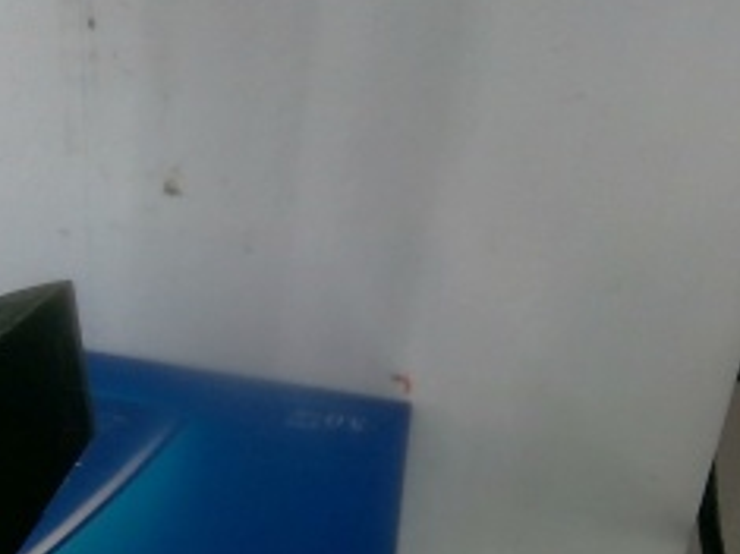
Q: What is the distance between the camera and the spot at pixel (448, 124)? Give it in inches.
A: Roughly 11.1 in from the viewpoint.
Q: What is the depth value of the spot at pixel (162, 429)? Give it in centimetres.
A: I'd say 27.7 cm.
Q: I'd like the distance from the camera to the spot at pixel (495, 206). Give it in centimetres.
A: Looks like 29.0 cm.
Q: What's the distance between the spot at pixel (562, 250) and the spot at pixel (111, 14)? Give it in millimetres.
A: Roughly 214 mm in a straight line.
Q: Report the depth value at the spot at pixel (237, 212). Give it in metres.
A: Maybe 0.302 m.
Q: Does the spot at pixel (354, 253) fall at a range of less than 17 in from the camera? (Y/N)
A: Y
